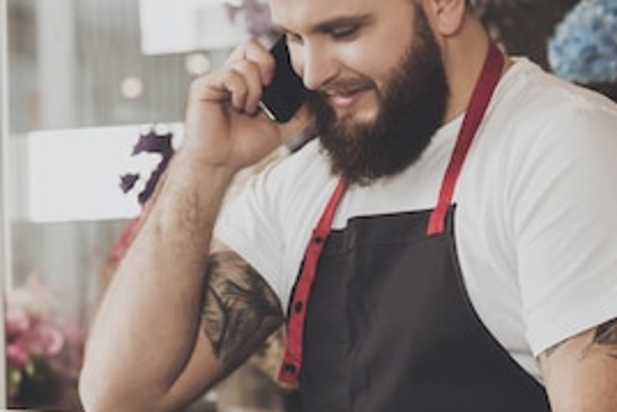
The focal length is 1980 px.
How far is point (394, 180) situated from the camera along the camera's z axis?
9.36 ft

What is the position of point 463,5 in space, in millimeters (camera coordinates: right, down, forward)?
(224, -289, 2870)

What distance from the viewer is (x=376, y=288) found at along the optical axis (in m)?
2.80

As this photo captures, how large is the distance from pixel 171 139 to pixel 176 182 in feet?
2.00

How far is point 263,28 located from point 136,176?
1.22ft

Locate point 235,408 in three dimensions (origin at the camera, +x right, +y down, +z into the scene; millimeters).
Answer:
(-132, 369, 3590)

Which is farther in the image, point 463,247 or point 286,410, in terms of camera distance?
point 286,410

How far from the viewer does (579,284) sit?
2.54 meters

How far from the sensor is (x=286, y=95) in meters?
3.10

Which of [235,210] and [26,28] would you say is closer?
[235,210]

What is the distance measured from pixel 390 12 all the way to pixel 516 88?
216 mm

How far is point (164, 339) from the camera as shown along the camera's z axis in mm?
3031

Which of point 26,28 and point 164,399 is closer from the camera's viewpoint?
point 164,399

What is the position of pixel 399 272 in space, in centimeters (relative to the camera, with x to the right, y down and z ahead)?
(13, 9, 278)

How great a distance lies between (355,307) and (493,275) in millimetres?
236

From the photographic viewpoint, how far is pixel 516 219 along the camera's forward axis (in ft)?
8.66

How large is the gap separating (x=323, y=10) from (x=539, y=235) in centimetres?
50

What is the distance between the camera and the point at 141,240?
3.07 m

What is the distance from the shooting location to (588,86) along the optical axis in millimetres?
3317

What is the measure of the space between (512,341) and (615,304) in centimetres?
21

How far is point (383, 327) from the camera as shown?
9.08ft
